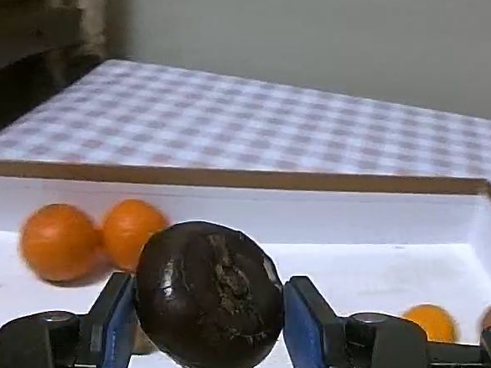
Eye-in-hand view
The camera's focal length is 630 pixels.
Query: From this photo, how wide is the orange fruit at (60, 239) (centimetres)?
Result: 3.9 centimeters
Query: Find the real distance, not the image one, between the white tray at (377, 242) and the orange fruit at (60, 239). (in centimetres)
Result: 17.2 centimeters
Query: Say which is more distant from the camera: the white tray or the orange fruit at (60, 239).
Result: the white tray
